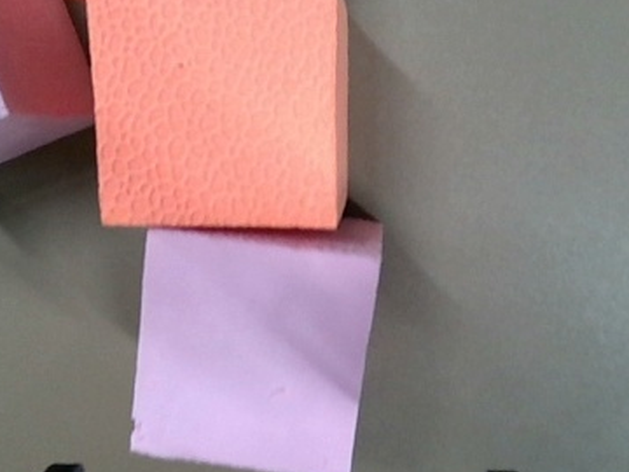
Query: Please estimate how far the point at <407, 91> lies from the pale pink block at <255, 352>.
Result: 3.9 in.
Query: Which is the more distant of the point at <53, 55> and the point at <91, 387>?
Result: The point at <91, 387>.
Query: Estimate how far from the lens the pale pink block at <255, 352> is.
Result: 6.9 in.
Query: How far does the camera sit from the point at <547, 464>?
Result: 9.3 in.
Query: Let me know the depth of the point at <407, 91>.
Result: 8.6 in.
Query: How far away from the viewer does the point at <229, 296> sit?
Result: 6.8 in.
Query: how far apart the point at <547, 464> and the point at <91, 387>
Result: 6.6 in.
